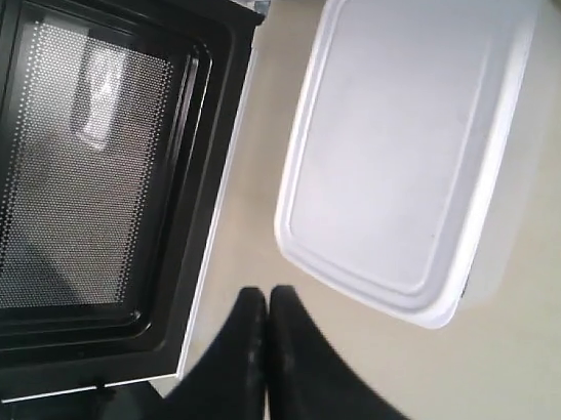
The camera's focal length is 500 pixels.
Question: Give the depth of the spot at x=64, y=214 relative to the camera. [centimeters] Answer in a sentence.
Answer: From where the picture was taken, the spot at x=64, y=214 is about 40.9 cm away.

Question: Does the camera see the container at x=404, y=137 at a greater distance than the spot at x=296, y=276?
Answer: No

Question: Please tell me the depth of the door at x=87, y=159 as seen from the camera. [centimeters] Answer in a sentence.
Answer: Looking through the camera, the door at x=87, y=159 is about 40.8 cm away.

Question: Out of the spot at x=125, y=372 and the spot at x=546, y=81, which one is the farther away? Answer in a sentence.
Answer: As for the spot at x=125, y=372 and the spot at x=546, y=81, the farther away is the spot at x=125, y=372.

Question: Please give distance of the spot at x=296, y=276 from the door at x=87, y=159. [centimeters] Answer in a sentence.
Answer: The door at x=87, y=159 lies at a distance from the spot at x=296, y=276 of about 19.4 cm.

